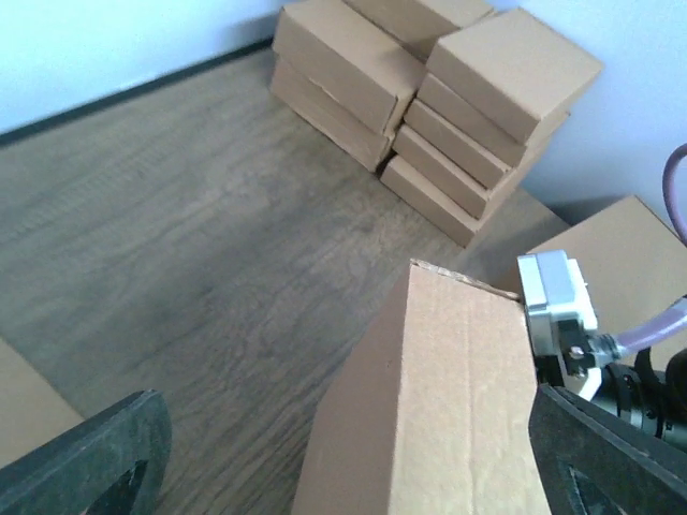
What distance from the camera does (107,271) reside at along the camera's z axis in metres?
0.368

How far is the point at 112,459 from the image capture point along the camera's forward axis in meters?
0.073

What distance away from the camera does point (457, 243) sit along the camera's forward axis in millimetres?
507

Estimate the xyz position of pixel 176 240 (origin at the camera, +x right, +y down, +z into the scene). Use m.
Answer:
(-0.165, -0.020, 0.403)

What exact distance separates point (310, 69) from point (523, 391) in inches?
17.84

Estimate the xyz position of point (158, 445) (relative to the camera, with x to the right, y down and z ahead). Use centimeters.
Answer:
(-4.1, 4.0, 9.0)

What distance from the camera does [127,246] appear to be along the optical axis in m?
0.386

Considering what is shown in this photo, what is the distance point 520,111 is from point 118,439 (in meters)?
0.427

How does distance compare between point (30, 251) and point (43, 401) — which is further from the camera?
point (30, 251)

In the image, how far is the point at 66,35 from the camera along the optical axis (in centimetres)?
41.8

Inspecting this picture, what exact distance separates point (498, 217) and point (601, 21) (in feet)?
0.844

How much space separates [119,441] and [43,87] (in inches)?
19.72

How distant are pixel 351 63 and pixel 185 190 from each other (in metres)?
0.229

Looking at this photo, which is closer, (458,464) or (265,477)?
(458,464)

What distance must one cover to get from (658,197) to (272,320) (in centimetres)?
53.6

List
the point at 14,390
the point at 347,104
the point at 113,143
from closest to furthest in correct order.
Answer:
the point at 14,390 → the point at 113,143 → the point at 347,104

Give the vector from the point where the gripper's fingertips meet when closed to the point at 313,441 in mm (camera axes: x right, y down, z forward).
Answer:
(-26, 98, 213)

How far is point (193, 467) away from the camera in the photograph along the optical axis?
30.8 cm

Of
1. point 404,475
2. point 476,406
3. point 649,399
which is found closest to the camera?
point 404,475

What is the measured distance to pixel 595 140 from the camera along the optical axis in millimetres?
569

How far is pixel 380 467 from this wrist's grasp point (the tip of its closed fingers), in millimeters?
62

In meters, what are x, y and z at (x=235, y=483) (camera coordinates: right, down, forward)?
(-0.083, 0.165, 0.310)

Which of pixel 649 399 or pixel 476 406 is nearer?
pixel 476 406

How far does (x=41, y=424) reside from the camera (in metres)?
0.294

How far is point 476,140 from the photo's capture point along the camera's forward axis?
1.485 ft

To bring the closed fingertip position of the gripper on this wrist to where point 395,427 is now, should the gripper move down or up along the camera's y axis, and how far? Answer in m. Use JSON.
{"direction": "down", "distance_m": 0.022}

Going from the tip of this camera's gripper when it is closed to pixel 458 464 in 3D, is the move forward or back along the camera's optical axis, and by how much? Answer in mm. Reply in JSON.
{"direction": "forward", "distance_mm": 45}
